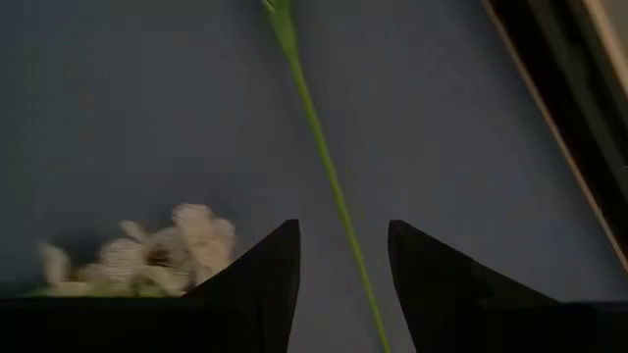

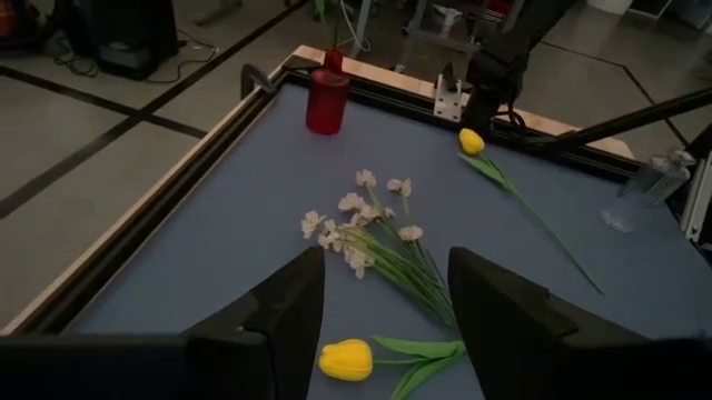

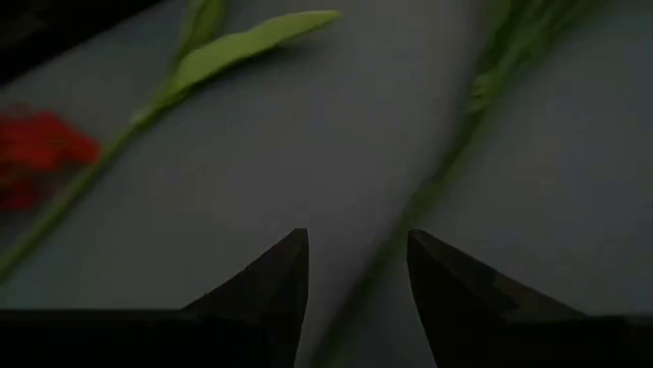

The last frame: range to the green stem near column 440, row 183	126 mm
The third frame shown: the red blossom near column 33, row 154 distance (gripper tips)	151 mm
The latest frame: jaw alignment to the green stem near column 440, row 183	Right by 31 mm / up by 12 mm
